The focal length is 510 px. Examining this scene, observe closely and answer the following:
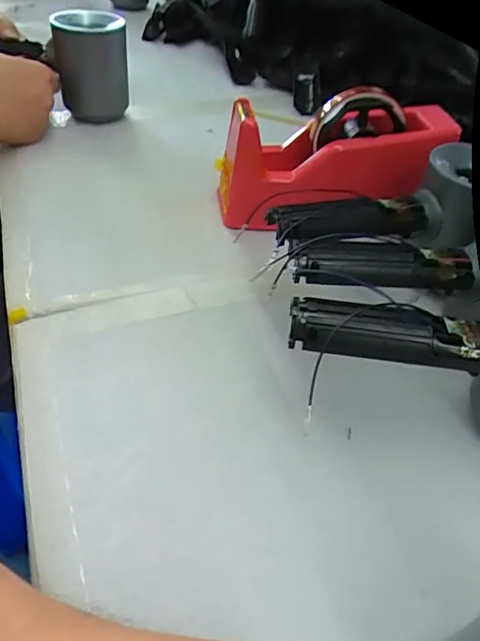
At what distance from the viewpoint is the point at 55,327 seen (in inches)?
14.03

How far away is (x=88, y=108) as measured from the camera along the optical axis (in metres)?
0.588

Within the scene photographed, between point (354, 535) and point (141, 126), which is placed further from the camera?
point (141, 126)

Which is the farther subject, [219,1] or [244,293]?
[219,1]

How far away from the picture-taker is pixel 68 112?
1.954ft

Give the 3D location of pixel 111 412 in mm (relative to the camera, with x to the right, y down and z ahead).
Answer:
(-78, 55, 308)

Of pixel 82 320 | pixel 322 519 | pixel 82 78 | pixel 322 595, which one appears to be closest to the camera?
pixel 322 595

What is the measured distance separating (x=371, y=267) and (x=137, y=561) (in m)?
0.210

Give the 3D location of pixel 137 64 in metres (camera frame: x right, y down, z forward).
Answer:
(-0.140, -0.352, 0.701)

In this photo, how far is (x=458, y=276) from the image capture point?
0.321 metres

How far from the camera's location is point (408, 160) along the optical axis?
0.428 m

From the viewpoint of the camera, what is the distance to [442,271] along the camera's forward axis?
12.53 inches

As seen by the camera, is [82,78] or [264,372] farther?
[82,78]

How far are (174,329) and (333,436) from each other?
0.132 metres

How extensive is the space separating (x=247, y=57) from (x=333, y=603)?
723 millimetres

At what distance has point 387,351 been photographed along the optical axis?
0.272 metres

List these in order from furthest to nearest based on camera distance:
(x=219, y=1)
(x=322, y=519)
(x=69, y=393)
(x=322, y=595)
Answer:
(x=219, y=1), (x=69, y=393), (x=322, y=519), (x=322, y=595)

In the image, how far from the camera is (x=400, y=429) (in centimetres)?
31.5

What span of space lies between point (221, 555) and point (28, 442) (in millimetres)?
124

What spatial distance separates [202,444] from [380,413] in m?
0.113

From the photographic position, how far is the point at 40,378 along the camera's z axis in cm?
32.3

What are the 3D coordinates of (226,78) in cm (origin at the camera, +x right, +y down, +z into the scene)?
(-1.8, -33.8, 71.4)

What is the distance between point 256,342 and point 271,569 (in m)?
0.152
